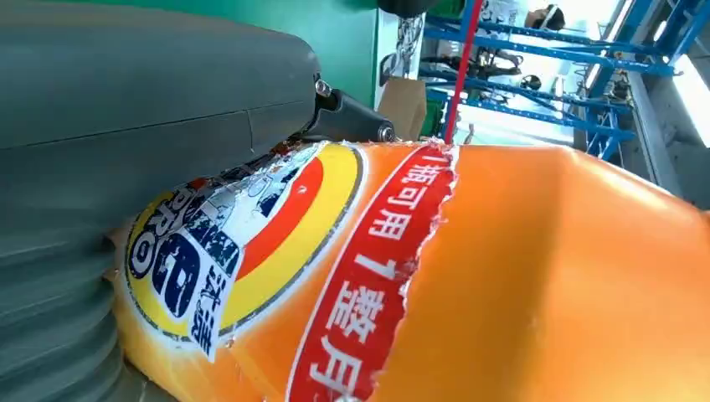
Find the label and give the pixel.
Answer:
(252,243)

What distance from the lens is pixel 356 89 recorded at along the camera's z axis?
2.500ft
